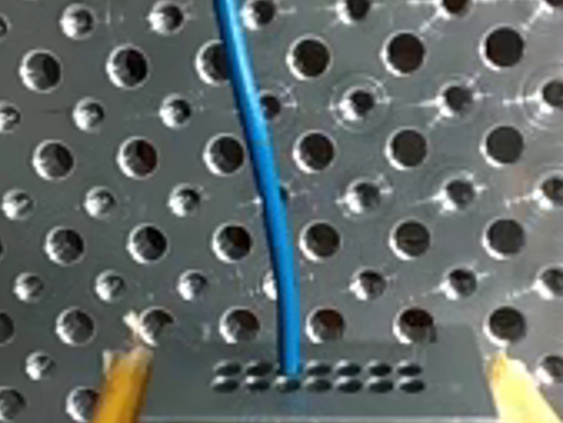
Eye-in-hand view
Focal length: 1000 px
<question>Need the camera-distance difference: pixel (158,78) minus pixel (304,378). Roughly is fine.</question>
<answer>10 cm</answer>
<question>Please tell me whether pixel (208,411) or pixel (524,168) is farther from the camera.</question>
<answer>pixel (524,168)</answer>
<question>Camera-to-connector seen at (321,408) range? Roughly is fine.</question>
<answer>12 cm</answer>
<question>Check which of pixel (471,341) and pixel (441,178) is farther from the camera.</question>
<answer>pixel (441,178)</answer>
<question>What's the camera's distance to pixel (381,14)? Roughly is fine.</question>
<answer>21 cm</answer>
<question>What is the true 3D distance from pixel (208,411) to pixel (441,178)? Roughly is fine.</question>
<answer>11 cm</answer>
